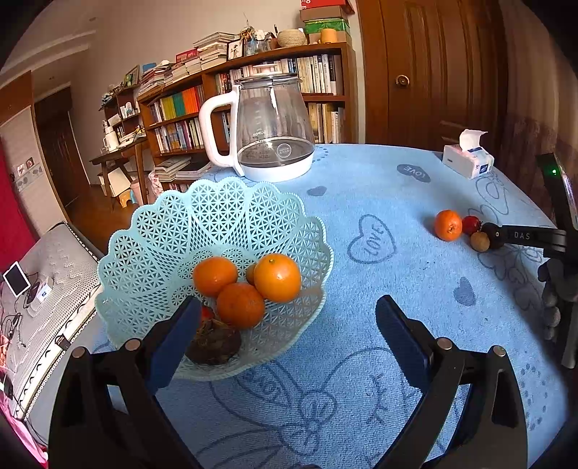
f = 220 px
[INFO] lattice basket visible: yes
